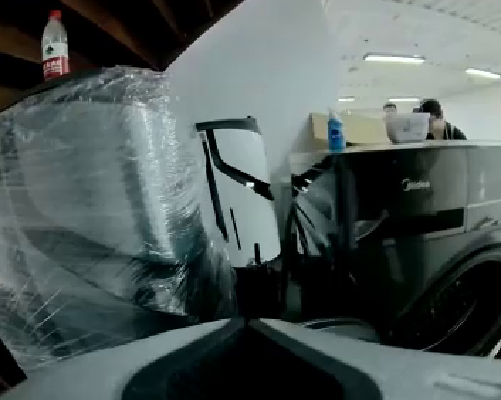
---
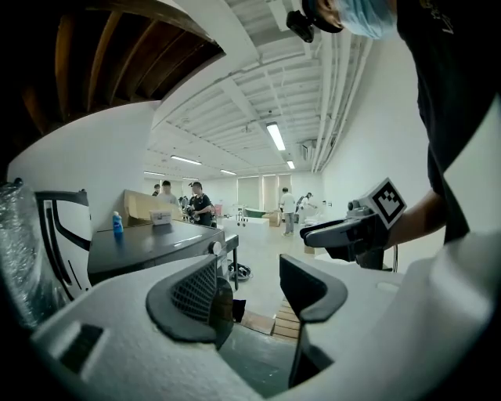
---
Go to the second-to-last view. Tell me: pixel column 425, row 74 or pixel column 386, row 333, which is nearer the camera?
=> Pixel column 386, row 333.
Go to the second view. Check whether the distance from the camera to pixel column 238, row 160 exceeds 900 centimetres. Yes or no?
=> No.
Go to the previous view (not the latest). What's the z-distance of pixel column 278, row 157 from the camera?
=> 168 centimetres.
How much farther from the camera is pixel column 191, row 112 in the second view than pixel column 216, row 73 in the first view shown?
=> 33 centimetres.
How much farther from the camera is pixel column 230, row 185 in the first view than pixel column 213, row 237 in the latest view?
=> 57 centimetres.
